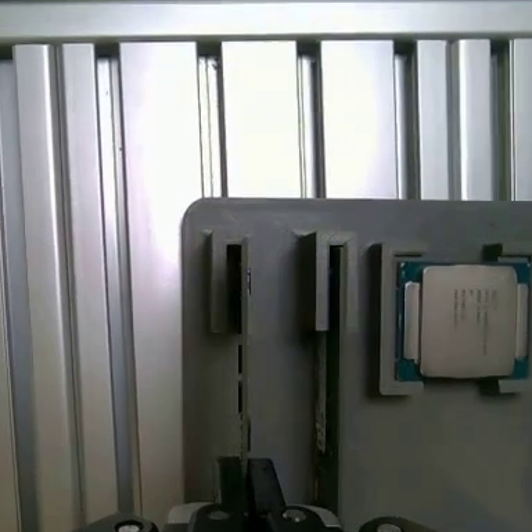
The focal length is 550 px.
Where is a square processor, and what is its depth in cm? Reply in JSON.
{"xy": [463, 312], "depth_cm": 20.0}
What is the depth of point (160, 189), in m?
0.214
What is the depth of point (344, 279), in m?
0.187
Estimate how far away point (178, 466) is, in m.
0.217
